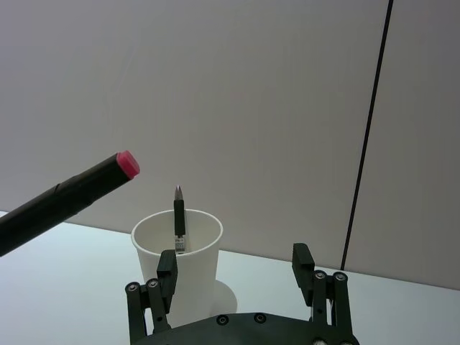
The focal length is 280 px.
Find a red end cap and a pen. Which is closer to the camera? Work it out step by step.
Red end cap: at (126, 162), depth ≈ 13.9 cm
Pen: at (180, 211), depth ≈ 31.5 cm
Compare the depths: 13.9 < 31.5
Closer to the camera: red end cap
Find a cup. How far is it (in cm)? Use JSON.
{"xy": [152, 236], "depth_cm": 30.7}
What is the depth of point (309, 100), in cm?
33.8
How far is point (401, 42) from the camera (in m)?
0.293
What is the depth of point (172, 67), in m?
0.368
